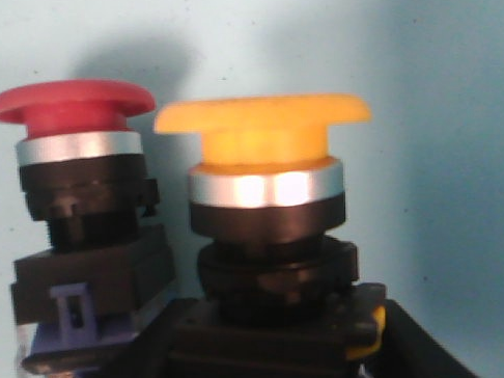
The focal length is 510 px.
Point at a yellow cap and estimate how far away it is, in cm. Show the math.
Position in the image: (278, 129)
Opposite edges: (261, 97), (264, 164)
Apparent size = √((264 − 261)² + (164 − 97)²) = 67 px
Actual size ≈ 1.2 cm
Distance = focal length × actual size / apparent size = 510 × 1.2 / 67 = 9.1 cm
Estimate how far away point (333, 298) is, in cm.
9.7
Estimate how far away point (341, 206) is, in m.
0.097
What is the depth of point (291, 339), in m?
0.082
